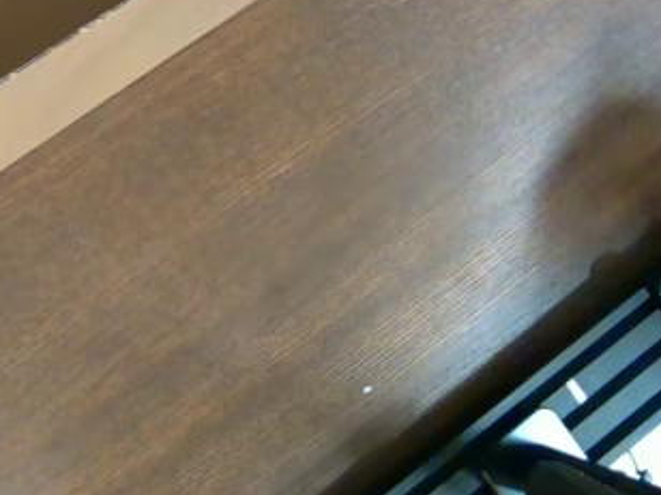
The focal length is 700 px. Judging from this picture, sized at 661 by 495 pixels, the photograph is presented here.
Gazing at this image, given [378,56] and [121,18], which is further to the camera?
[378,56]

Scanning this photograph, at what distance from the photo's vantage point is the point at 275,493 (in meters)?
0.345

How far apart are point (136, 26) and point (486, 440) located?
25.3 cm

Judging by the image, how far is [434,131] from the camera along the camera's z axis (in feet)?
1.252

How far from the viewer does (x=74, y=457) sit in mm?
318

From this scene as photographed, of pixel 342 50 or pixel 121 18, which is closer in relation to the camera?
pixel 121 18

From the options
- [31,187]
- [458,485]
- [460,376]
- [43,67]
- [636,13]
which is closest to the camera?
[43,67]

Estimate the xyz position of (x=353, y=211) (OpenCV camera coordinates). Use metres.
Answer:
(0.010, -0.019, 0.366)

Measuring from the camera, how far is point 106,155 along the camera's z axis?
33.1cm

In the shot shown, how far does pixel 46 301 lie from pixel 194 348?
0.249ft

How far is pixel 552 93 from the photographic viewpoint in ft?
1.320

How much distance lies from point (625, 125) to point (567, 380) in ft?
0.473

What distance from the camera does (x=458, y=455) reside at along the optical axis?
356mm

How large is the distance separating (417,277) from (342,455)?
0.098 meters

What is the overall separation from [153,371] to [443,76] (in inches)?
8.47

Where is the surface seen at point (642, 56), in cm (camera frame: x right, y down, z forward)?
(16.6, -10.4, 41.9)

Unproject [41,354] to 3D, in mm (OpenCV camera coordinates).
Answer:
(-138, 52, 316)

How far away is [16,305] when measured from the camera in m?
0.314

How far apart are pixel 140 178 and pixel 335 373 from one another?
0.139 meters

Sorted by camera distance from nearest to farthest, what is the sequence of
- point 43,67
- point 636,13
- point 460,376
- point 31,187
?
point 43,67
point 31,187
point 460,376
point 636,13

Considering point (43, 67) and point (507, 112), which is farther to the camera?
point (507, 112)

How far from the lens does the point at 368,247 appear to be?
367 mm

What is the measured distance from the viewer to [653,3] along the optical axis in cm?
42.3
